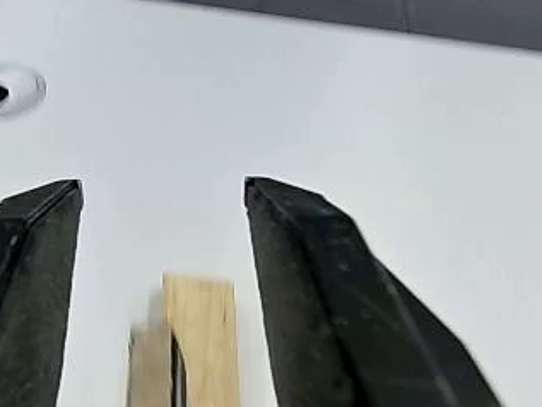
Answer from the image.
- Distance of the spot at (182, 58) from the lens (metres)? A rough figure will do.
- approx. 0.39 metres
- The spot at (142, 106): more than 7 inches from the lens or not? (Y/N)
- Y
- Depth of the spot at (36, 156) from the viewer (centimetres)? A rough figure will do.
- approx. 31 centimetres
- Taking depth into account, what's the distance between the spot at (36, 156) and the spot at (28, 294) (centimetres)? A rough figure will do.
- approx. 28 centimetres
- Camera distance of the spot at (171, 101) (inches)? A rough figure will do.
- approx. 14 inches
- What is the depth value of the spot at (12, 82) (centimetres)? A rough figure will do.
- approx. 34 centimetres
